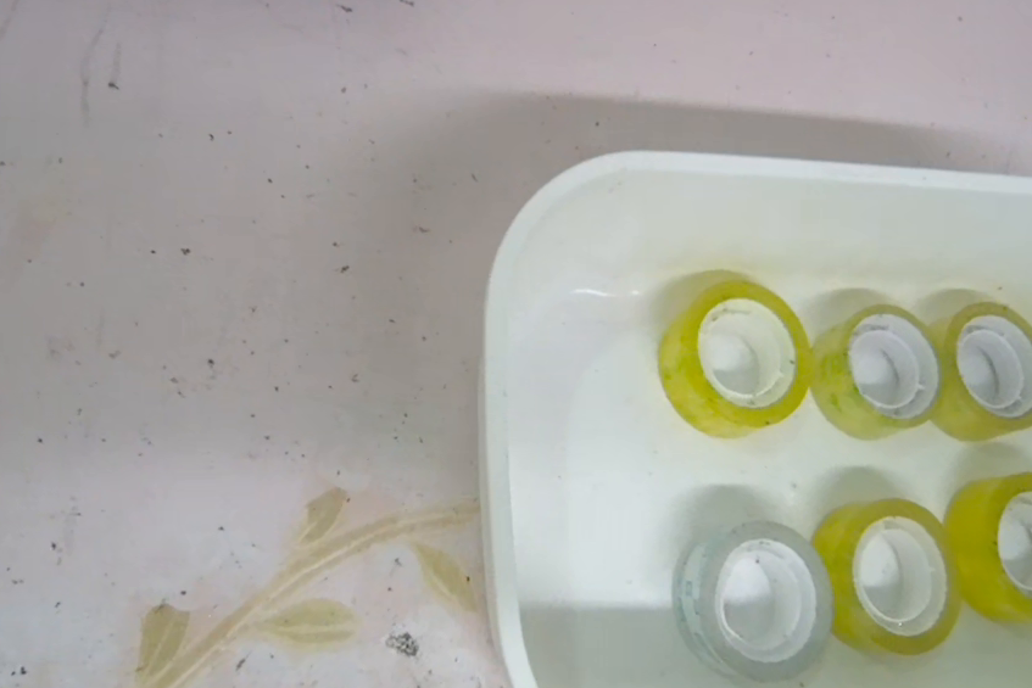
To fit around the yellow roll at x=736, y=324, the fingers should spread 52mm.
